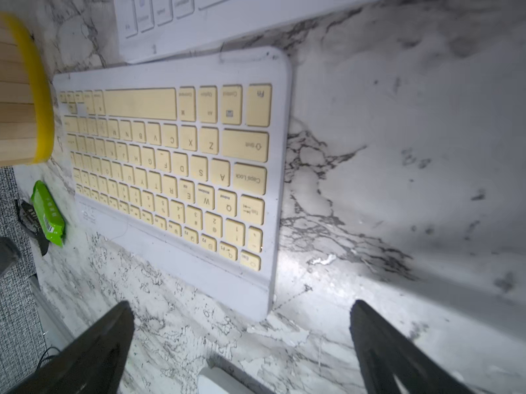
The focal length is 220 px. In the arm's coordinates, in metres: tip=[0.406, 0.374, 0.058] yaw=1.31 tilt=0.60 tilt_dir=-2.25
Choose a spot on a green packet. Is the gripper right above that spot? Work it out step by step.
Green packet: at (50, 219)
Spot straight below the gripper: (284, 267)
Offset right in the image ≈ -0.329 m
Offset up in the image ≈ -0.033 m, after correcting for the viewing angle (in raw pixels, the point is above the landing spot)
Image right, in the arm's axes = (cos(yaw), sin(yaw)) = (cos(1.31), sin(1.31)) = (0.258, 0.966)
Image up, in the arm's axes = (-sin(yaw), cos(yaw)) = (-0.966, 0.258)
Move = offset right · image right + offset up · image up = -0.329 · (0.258, 0.966) + (-0.033) · (-0.966, 0.258) = (-0.053, -0.326) m
New position = tip + move = (0.406, 0.374) + (-0.053, -0.326) = (0.353, 0.048) m
Distance to move = √((-0.053)² + (-0.326)²) = 0.330 m
Lined up (within 0.02 m)? 0.330 ≥ 0.02, so no
